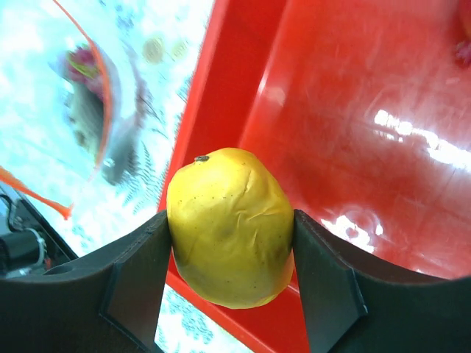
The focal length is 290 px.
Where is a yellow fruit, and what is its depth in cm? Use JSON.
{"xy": [229, 211], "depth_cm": 11.6}
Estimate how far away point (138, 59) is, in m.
0.352
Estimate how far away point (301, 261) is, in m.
0.124
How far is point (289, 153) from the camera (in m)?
0.262
